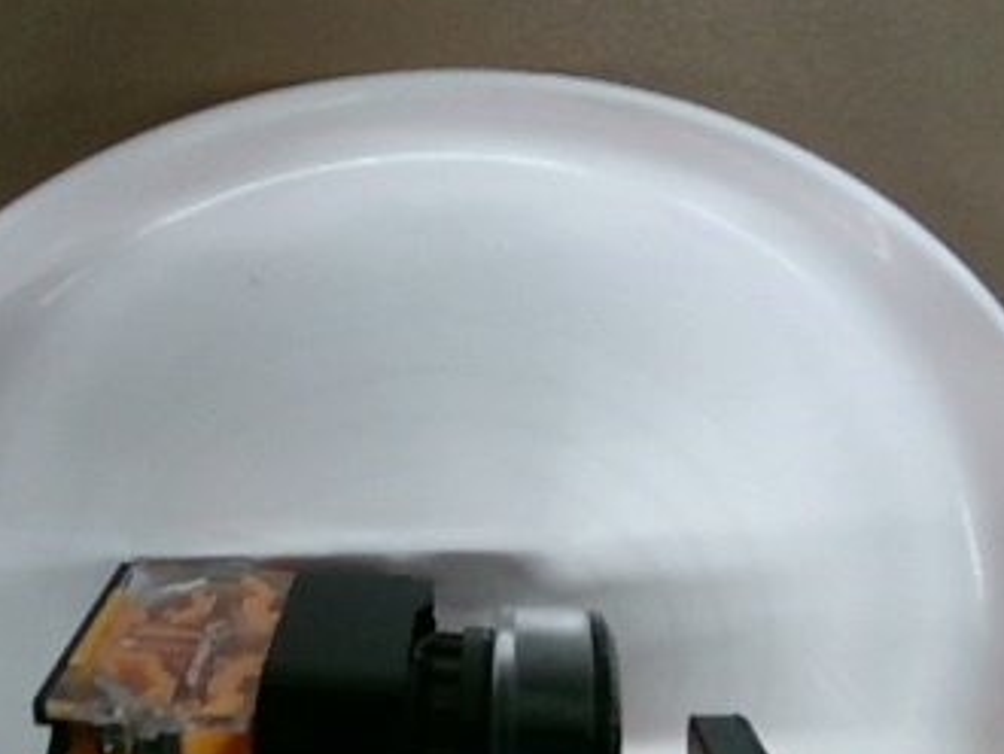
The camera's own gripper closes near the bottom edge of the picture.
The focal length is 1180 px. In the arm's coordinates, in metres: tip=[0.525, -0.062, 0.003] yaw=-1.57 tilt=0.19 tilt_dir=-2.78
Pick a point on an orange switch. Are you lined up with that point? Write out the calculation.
Orange switch: pixel (324, 734)
Spot straight below the gripper: (339, 740)
Gap right in the picture ~ -0.001 m
Gap up in the picture ~ 0.021 m
Picture right, in the arm's axes = (cos(yaw), sin(yaw)) = (cos(-1.57), sin(-1.57)) = (0.001, -1.000)
Picture up, in the arm's axes = (-sin(yaw), cos(yaw)) = (1.000, 0.001)
Move = gap right * picture right + gap up * picture up = -0.001 * (0.001, -1.000) + 0.021 * (1.000, 0.001) = (0.021, 0.001) m
Goal = tip + move = (0.525, -0.062) + (0.021, 0.001) = (0.546, -0.061) m
Length of the move = sqrt(0.021**2 + 0.001**2) = 0.021 m
Lined up (within 0.02 m)? 0.021 >= 0.02, so no
